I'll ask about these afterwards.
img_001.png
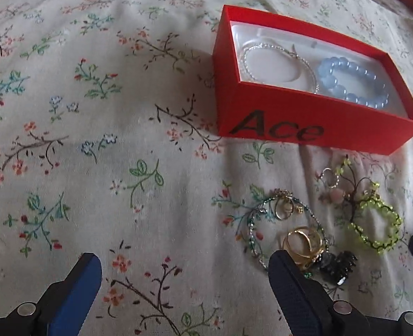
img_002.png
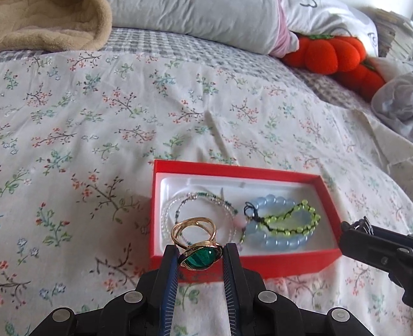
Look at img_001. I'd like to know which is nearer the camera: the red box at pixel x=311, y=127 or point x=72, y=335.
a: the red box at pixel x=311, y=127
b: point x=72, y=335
b
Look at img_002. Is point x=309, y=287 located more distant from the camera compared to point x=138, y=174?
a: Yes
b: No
b
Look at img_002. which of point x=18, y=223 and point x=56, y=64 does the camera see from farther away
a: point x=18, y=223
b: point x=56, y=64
b
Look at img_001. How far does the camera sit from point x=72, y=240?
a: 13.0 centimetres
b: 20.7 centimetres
a
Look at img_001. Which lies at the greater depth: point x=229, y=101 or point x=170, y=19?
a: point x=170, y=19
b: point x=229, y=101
a
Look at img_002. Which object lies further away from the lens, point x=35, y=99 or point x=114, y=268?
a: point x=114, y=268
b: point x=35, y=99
b
